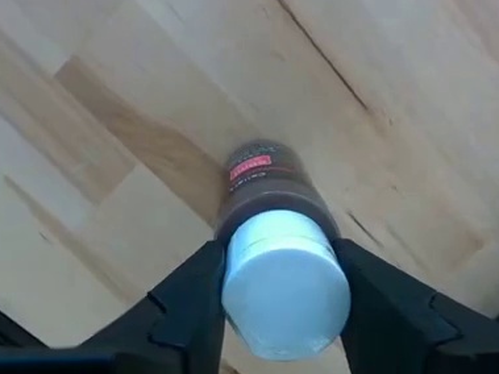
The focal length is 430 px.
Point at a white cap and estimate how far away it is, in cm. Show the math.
Position in the image: (285, 285)
Opposite edges: (250, 219), (314, 355)
Apparent span = √((314 - 250)² + (355 - 219)²) = 150 px
Real span ≈ 3.3 cm
Depth = focal length × real span / apparent span = 430 × 3.3 / 150 = 9.5 cm
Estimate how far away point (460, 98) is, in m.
0.178
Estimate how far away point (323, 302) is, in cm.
8.8
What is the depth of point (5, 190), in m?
0.178
